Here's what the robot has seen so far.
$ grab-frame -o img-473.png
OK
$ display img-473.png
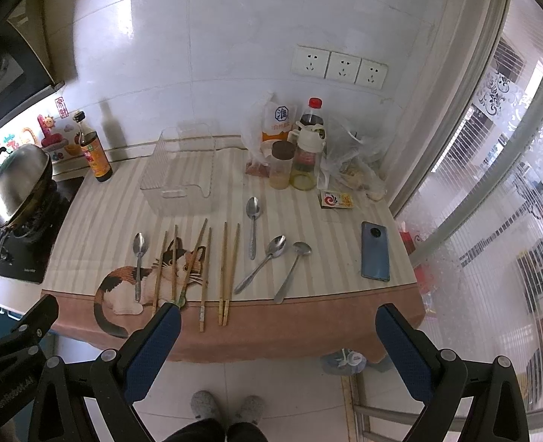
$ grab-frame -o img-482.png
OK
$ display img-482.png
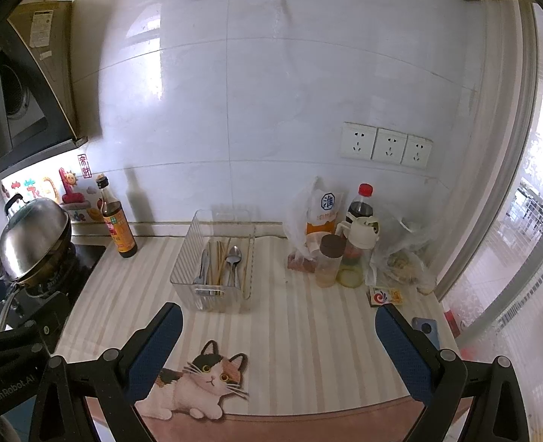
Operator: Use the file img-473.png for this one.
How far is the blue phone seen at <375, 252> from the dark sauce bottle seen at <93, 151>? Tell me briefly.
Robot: Just about 79.5 cm.
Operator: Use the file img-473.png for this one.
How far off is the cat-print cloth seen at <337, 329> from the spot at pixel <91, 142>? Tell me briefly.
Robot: Around 76.4 cm, point to point.
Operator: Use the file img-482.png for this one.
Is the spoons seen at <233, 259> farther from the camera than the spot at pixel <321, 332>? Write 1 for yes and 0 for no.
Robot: 1
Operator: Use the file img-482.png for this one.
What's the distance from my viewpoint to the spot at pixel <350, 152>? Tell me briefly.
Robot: About 51.6 cm.
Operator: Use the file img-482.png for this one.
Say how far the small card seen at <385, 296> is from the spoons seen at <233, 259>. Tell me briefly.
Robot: About 38.6 cm.
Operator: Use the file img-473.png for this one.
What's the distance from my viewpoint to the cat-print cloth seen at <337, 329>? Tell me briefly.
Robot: Estimated at 39.5 cm.
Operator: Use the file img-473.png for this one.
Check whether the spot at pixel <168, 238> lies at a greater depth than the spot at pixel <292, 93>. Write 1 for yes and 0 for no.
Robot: 0
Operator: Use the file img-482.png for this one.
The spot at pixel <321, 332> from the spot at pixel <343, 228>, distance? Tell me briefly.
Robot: Somewhere around 22.6 cm.
